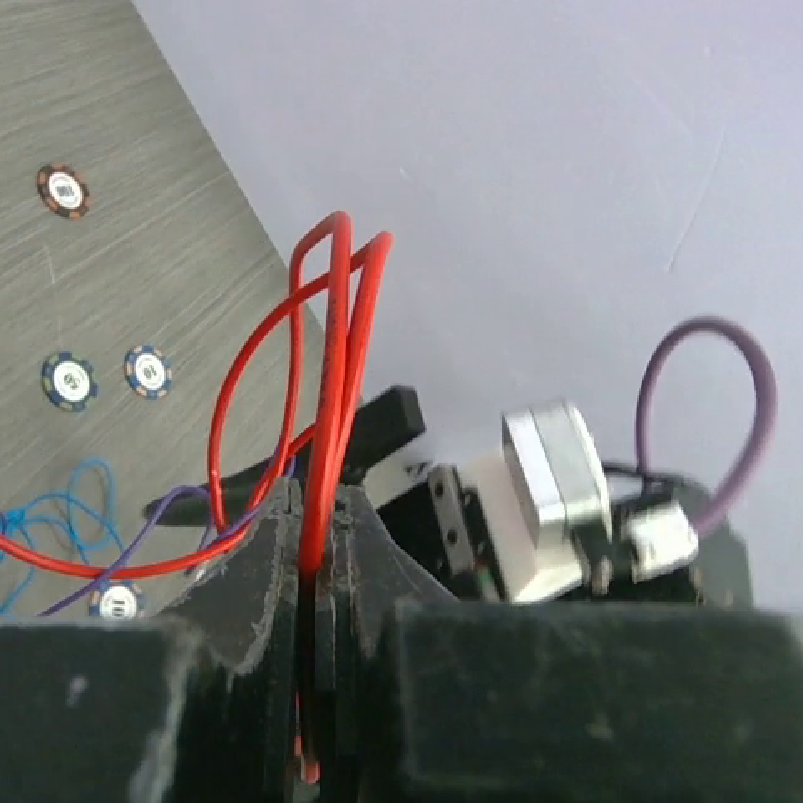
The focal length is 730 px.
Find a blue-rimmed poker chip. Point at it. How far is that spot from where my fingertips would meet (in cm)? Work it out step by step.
Where the fingertips would meet: pixel (317, 492), depth ≈ 14.9 cm
Blue-rimmed poker chip: pixel (117, 601), depth ≈ 46.6 cm
Forward = object depth - fingertip depth = 46.6 - 14.9 = 31.7 cm
Right of the fingertips ≈ -13.5 cm
Down from the fingertips ≈ 11.0 cm
Total distance = √(forward² + right² + down²) = √(31.7² + (-13.5)² + 11.0²) = 36.2 cm
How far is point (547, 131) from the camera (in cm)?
59.0
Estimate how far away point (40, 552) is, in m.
0.435
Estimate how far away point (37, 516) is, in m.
0.439
